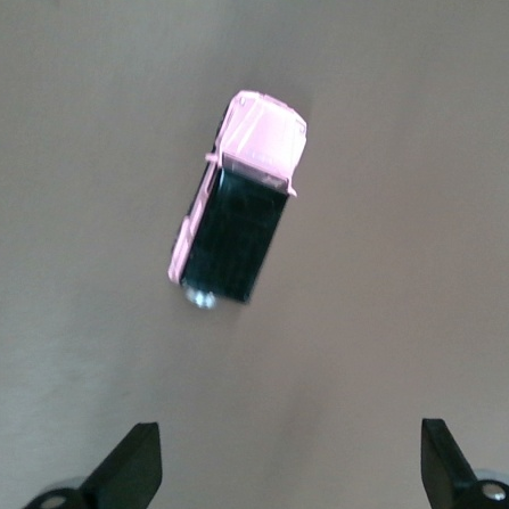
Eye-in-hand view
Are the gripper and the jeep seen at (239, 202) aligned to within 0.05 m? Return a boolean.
false
